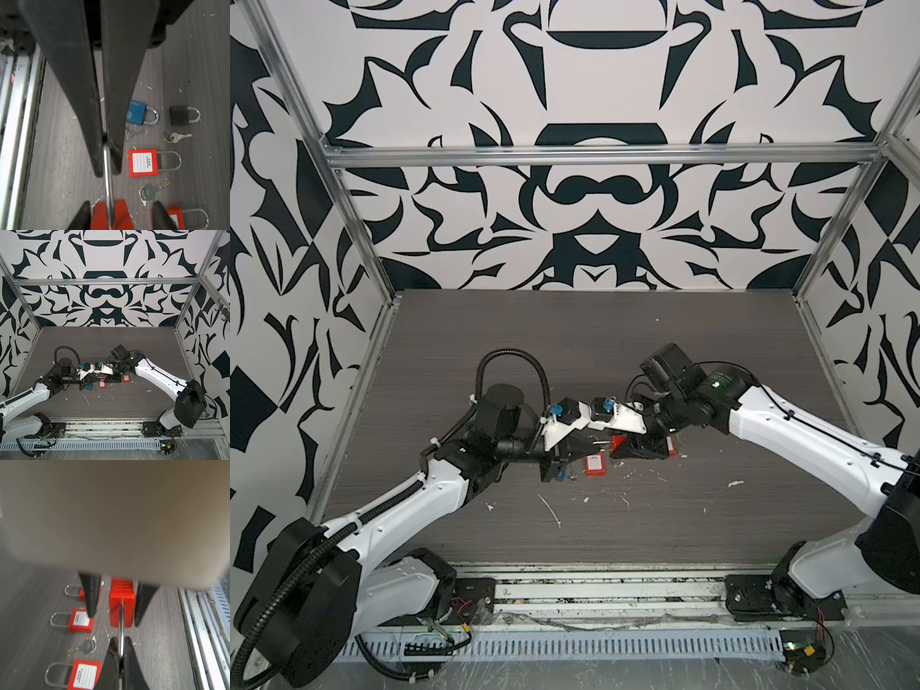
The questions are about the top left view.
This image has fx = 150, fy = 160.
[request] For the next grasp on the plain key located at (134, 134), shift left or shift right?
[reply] Right.
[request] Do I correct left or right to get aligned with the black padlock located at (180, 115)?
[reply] Right.
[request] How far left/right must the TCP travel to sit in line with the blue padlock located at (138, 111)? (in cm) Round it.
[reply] 3 cm to the right.
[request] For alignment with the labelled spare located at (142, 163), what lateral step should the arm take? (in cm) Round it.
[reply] 3 cm to the right.
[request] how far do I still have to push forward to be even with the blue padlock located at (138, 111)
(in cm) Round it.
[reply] 18 cm.
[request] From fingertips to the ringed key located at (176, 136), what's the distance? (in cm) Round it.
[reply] 20 cm.
